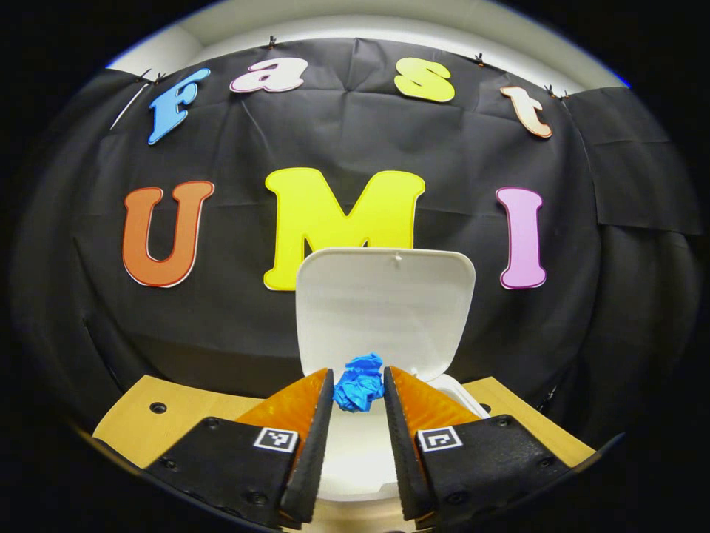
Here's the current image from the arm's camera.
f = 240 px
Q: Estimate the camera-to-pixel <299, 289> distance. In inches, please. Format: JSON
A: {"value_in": 8.4}
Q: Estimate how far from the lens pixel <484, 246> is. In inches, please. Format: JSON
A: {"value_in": 19.3}
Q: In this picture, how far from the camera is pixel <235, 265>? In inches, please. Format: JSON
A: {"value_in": 17.6}
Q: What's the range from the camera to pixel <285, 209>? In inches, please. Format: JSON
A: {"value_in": 17.9}
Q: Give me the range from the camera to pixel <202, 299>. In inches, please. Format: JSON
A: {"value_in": 17.1}
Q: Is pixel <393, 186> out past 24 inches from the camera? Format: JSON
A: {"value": false}
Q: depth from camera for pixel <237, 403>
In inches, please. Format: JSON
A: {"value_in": 17.6}
